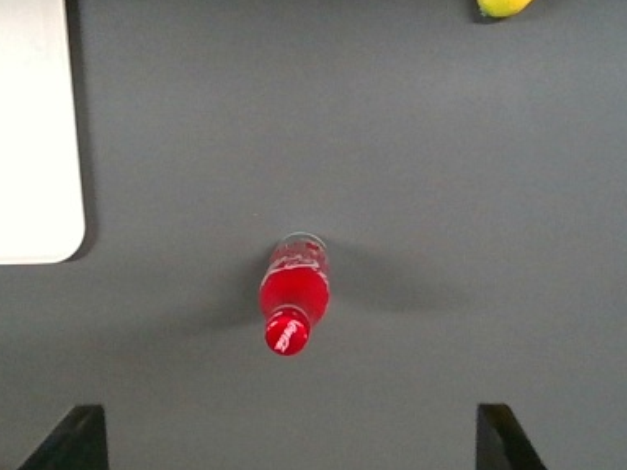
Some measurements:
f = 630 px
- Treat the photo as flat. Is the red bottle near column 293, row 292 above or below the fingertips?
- Above.
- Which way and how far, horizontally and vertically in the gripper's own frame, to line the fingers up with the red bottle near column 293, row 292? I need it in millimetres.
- Left 13 millimetres, then down 47 millimetres.
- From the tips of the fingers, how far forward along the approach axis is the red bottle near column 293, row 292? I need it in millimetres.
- 276 millimetres.
